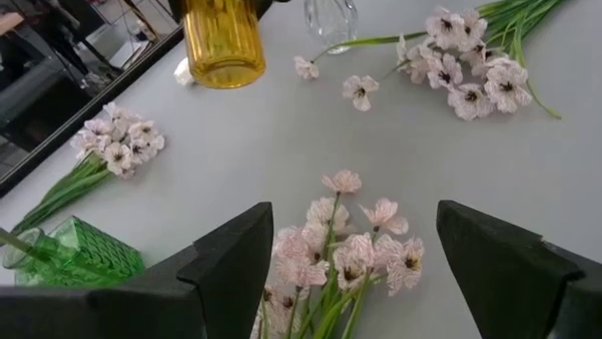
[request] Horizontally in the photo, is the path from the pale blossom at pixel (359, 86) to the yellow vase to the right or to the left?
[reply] left
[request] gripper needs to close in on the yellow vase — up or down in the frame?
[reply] up
